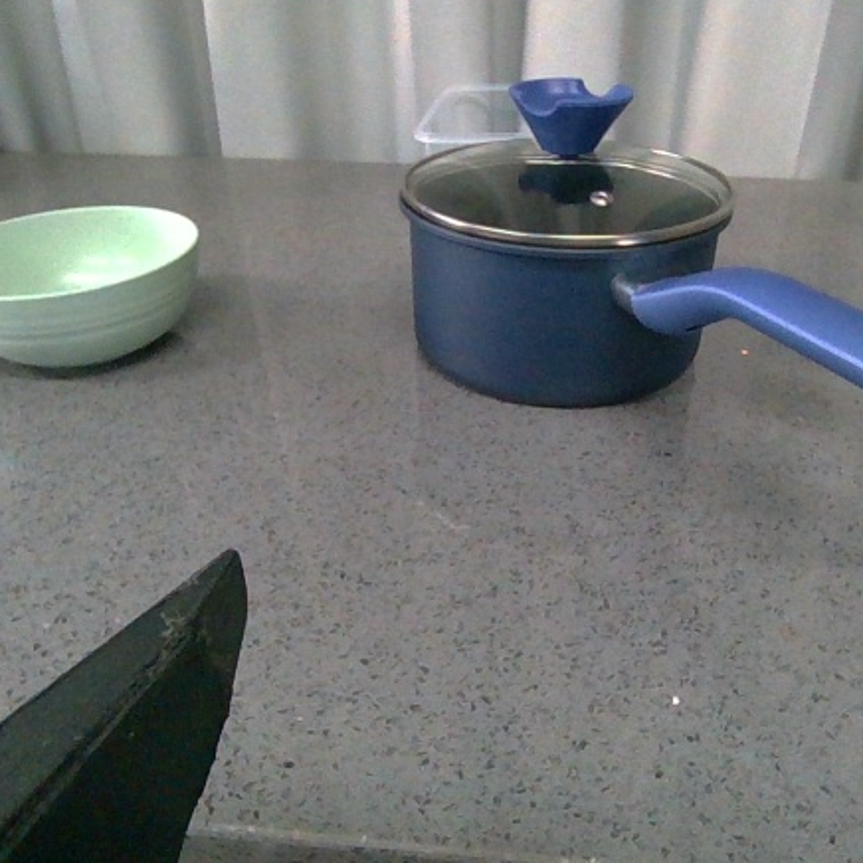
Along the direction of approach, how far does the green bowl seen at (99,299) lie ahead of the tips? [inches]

10.9 in or so.

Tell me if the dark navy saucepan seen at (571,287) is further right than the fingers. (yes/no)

yes

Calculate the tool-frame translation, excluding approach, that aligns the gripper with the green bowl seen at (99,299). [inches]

Shift 7.8 in left and 3.1 in down.

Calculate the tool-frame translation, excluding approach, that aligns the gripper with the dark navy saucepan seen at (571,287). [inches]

Move 1.1 in right and 2.6 in down.

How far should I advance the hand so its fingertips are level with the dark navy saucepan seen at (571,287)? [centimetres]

Something like 25.6 cm.

